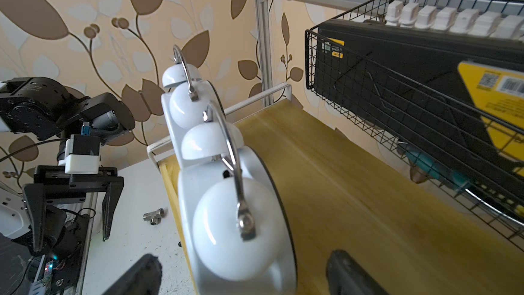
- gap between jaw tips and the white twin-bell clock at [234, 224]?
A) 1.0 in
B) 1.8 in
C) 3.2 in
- A) 1.0 in
